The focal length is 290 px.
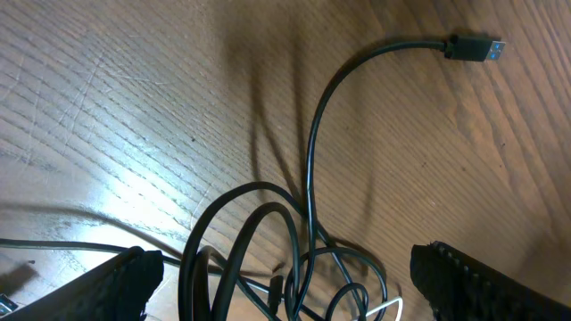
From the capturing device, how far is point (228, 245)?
207 mm

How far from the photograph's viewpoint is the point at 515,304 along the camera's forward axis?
0.057m

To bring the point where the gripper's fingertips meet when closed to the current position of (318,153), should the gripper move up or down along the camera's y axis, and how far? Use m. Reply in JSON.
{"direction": "up", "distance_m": 0.039}

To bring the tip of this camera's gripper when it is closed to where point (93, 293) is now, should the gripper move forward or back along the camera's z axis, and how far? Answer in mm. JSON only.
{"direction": "back", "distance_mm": 30}

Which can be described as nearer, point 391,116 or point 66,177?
point 66,177

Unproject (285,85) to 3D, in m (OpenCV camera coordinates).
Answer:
(-0.001, -0.046, 0.176)

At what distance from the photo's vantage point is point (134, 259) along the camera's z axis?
0.273ft

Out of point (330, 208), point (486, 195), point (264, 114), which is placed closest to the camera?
point (264, 114)

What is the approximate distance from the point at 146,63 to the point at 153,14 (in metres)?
0.025

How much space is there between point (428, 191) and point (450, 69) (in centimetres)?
9.3

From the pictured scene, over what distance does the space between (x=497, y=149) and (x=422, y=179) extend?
0.223 feet

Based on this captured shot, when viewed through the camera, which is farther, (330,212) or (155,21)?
(330,212)

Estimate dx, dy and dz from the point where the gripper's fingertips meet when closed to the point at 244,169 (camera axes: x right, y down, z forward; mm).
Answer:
(-28, -28, 94)

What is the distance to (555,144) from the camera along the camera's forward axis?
24.2 cm

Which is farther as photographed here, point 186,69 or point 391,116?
point 391,116

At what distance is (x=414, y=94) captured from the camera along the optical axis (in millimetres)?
197

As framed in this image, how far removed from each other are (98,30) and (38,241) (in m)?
0.133

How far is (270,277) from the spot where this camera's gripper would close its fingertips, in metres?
0.143

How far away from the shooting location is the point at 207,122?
17.3cm

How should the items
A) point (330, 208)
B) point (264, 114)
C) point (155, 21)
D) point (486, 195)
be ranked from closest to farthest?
1. point (155, 21)
2. point (264, 114)
3. point (330, 208)
4. point (486, 195)

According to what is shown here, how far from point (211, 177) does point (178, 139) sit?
0.032 meters

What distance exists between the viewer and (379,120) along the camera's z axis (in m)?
0.198

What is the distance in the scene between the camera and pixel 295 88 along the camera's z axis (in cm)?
17.8

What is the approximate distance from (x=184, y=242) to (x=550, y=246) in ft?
1.147

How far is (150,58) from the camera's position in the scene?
0.155 m

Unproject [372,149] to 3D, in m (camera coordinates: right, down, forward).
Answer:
(0.060, -0.008, 0.205)

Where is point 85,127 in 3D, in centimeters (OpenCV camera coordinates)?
(-11.3, -1.8, 16.0)
